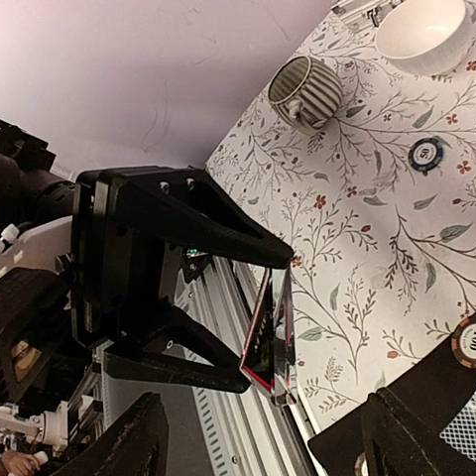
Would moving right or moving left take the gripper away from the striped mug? Left
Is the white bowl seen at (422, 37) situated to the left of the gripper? No
